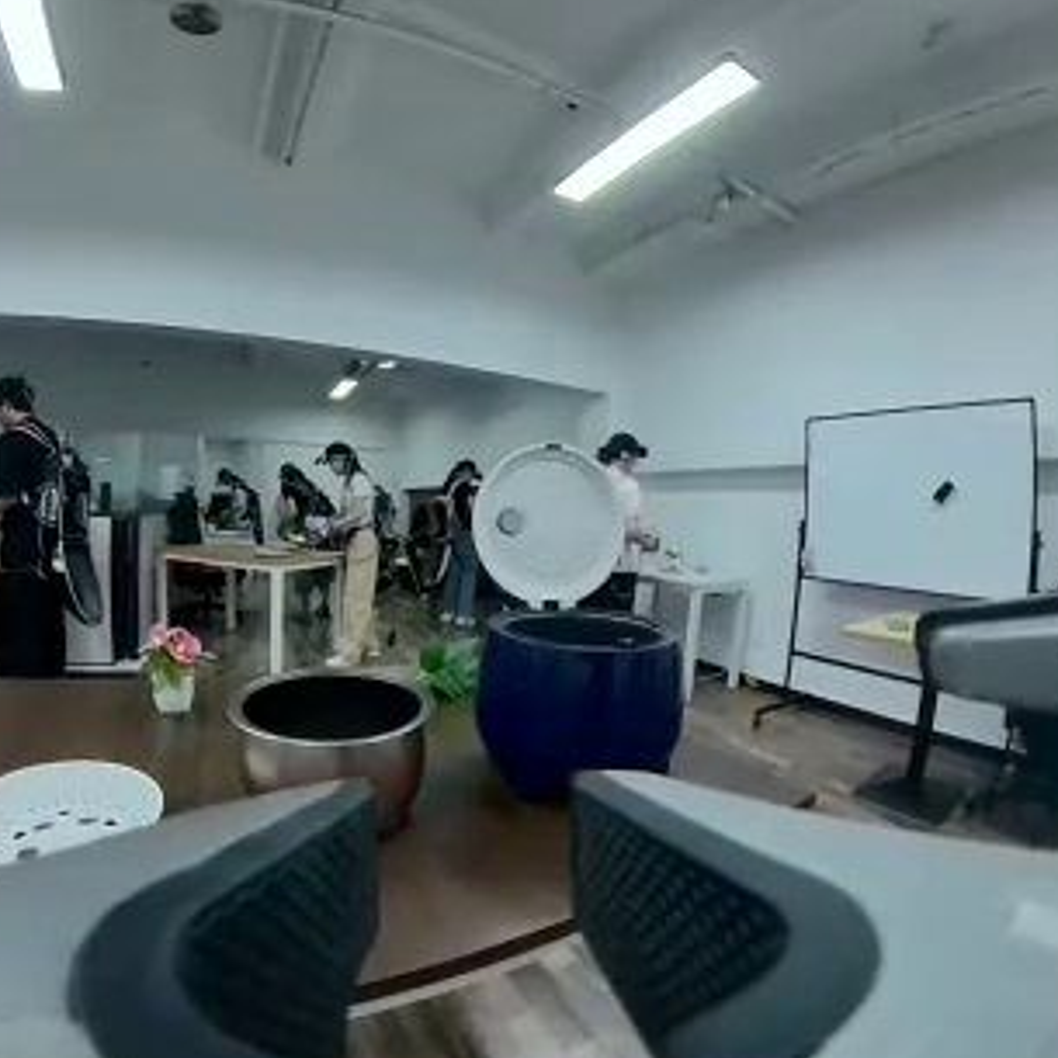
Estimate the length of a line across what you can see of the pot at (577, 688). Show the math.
Physical span ≈ 26.3 cm
Edges: (476, 705), (681, 705)
Span in pixels = 681 - 476 = 205 px
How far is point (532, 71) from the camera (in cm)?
213.4
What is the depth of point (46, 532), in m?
1.957
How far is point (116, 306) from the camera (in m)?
2.605
